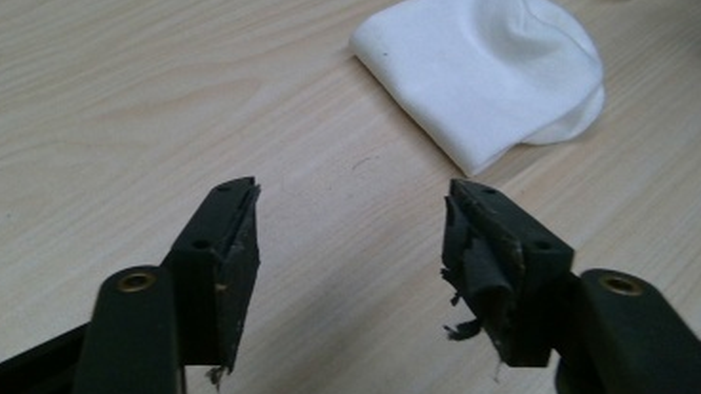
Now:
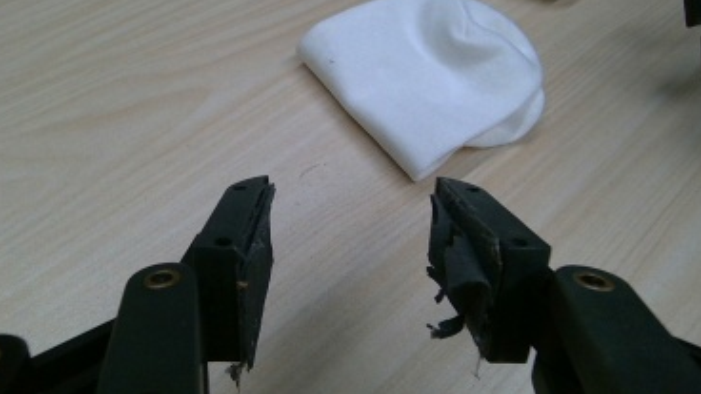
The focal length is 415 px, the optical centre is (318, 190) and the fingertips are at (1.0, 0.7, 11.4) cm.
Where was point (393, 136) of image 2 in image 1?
[447, 130]
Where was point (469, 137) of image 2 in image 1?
[526, 134]
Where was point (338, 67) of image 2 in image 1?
[391, 60]
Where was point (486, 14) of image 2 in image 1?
[544, 7]
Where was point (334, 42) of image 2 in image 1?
[387, 35]
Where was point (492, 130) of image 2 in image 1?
[549, 127]
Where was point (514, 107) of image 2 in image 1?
[573, 104]
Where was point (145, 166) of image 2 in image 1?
[201, 154]
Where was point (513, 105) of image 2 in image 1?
[571, 102]
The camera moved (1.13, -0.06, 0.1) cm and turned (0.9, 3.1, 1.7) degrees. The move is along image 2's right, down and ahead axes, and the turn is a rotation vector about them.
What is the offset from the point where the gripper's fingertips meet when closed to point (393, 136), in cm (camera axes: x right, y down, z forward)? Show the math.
In image 1: (447, 130)
Lens distortion: small
Corrected for the turn = (447, 130) rotated by (-0.9, -3.1, -1.7) degrees = (421, 134)
Shift in x = 421 - 393 = 28 px
Pixels from centre = 421 - 318 = 103 px
Depth = (focal length × move right - pixels from centre × move ahead) / shift = (415 × 1.13 - 103 × 0.1) / 28 = (468.95 - 10.3) / 28 = 458.65 / 28 = 16.4 cm
Right of the camera = (x - centre x) × depth / focal length = (393 - 318) × 16.4 / 415 = 3.0 cm
Down from the camera = (y - centre y) × depth / focal length = (136 - 190) × 16.4 / 415 = -2.1 cm
From the fingertips = (right, down, depth) - fingertips = (3.0, -2.1, 16.4) - (1.0, 0.7, 11.4) = (2.0, -2.8, 5.0) cm
Between the fingers? no
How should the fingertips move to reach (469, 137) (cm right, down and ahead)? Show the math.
In image 1: (526, 134)
Lens distortion: small
Corrected for the turn = (526, 134) rotated by (-0.9, -3.1, -1.7) degrees = (497, 136)
Shift in x = 497 - 469 = 28 px
Pixels from centre = 497 - 318 = 179 px
Depth = (focal length × move right - pixels from centre × move ahead) / shift = (415 × 1.13 - 179 × 0.1) / 28 = (468.95 - 17.9) / 28 = 451.05 / 28 = 16.1 cm
Right of the camera = (x - centre x) × depth / focal length = (469 - 318) × 16.1 / 415 = 5.9 cm
Down from the camera = (y - centre y) × depth / focal length = (137 - 190) × 16.1 / 415 = -2.1 cm
From the fingertips = (right, down, depth) - fingertips = (5.9, -2.1, 16.1) - (1.0, 0.7, 11.4) = (4.9, -2.8, 4.7) cm
Between the fingers? no
